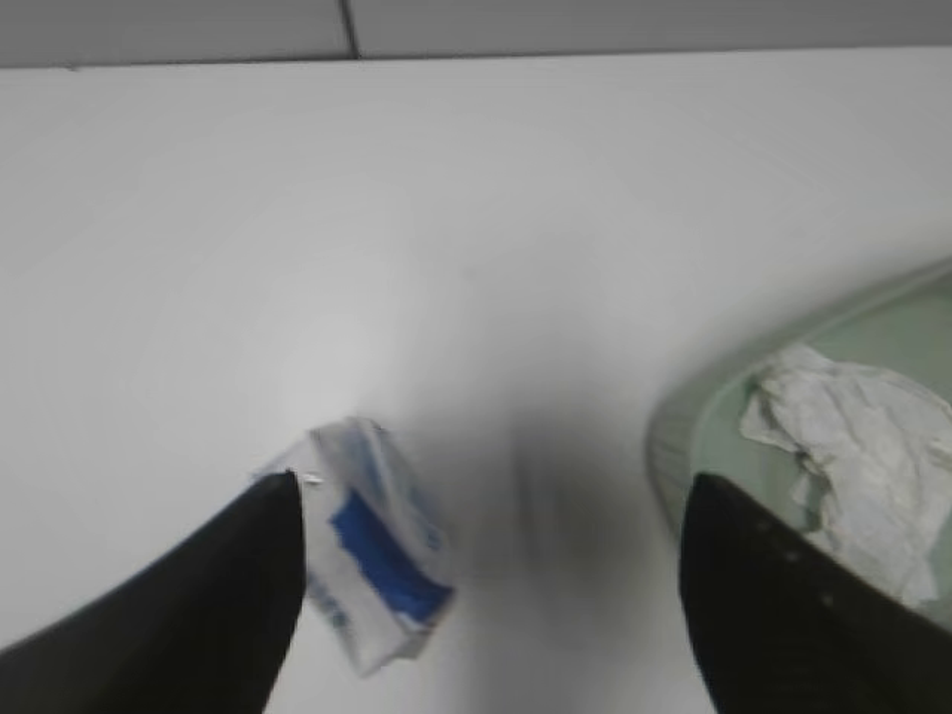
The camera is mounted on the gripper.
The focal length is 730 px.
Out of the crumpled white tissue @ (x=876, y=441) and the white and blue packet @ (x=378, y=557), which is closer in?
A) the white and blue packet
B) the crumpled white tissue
A)
